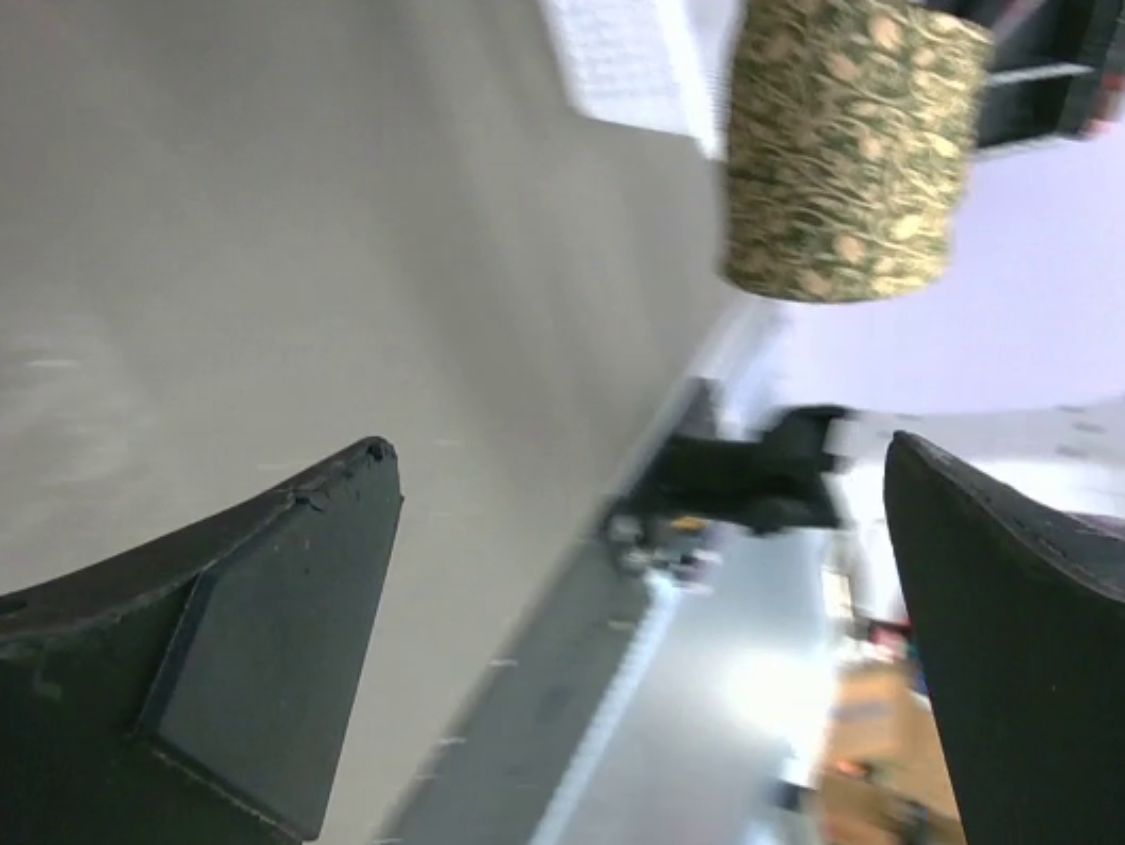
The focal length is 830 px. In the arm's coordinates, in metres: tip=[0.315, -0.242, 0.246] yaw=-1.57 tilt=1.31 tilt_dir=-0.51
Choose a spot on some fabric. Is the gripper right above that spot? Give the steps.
Fabric: pixel (855, 84)
Where the gripper would land: (6, 452)
Gap right in the picture: about 0.037 m
Gap up in the picture: about 0.077 m
Picture right, in the arm's axes = (cos(yaw), sin(yaw)) = (cos(-1.57), sin(-1.57)) = (0.001, -1.000)
Picture up, in the arm's axes = (-sin(yaw), cos(yaw)) = (1.000, 0.001)
Move = gap right * picture right + gap up * picture up = 0.037 * (0.001, -1.000) + 0.077 * (1.000, 0.001) = (0.077, -0.037) m
Goal = tip + move = (0.315, -0.242) + (0.077, -0.037) = (0.392, -0.279) m
Length of the move = sqrt(0.077^2 + (-0.037)^2) = 0.085 m
Lined up (within 0.02 m)? 0.085 >= 0.02, so no
